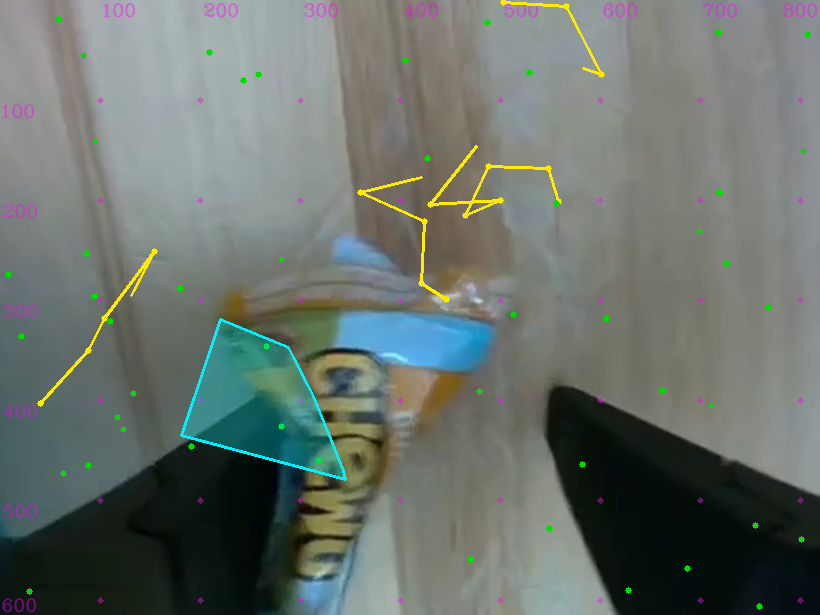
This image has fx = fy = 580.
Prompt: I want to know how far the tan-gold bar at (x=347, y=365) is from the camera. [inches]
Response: 3.4

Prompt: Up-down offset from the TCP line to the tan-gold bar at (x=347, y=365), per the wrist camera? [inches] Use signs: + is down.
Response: -0.7

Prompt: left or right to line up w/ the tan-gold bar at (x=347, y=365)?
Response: left

